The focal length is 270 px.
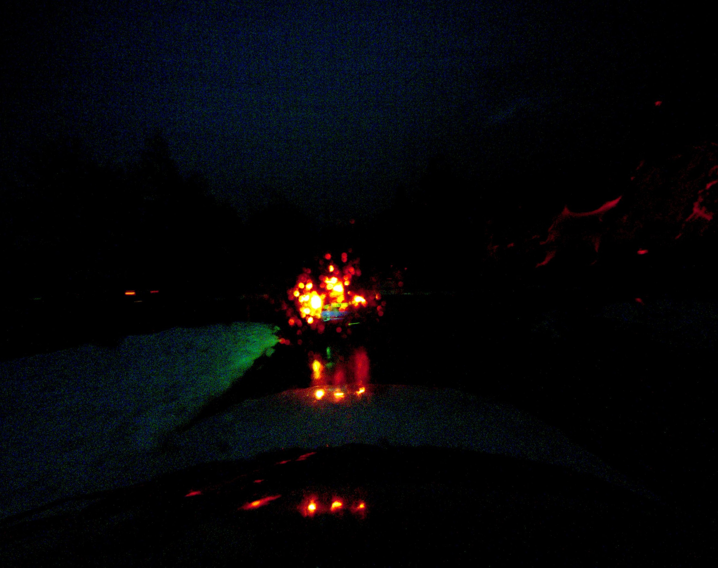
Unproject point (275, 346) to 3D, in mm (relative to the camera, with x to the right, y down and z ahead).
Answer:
(-2083, 1484, 6347)

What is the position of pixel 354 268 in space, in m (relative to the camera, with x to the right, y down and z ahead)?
(-0.27, -0.41, 7.80)

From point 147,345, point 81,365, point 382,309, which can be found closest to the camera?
point 81,365

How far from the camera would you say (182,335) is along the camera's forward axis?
6.83 metres

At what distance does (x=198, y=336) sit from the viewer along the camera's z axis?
6.77m

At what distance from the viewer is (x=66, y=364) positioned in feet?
14.6

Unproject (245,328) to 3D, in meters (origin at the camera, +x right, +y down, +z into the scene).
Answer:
(-3.52, 1.35, 7.96)

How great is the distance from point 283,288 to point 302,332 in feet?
129

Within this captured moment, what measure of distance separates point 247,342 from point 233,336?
3.25 ft

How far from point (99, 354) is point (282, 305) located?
1268 cm

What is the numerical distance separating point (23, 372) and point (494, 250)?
44602 millimetres

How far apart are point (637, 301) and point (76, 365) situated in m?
21.1

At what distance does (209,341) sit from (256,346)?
1225mm

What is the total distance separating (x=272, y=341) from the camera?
6.51 metres

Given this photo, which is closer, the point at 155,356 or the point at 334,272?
the point at 155,356

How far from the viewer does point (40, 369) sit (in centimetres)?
420

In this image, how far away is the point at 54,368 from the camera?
13.7 ft

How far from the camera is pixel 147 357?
4.89 m

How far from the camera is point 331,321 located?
307 inches

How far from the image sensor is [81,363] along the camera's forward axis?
14.7 feet

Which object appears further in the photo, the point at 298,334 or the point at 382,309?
the point at 382,309

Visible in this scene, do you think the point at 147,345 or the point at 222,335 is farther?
the point at 222,335

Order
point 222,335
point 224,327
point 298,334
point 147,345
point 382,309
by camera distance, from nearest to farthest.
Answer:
point 147,345
point 222,335
point 298,334
point 224,327
point 382,309
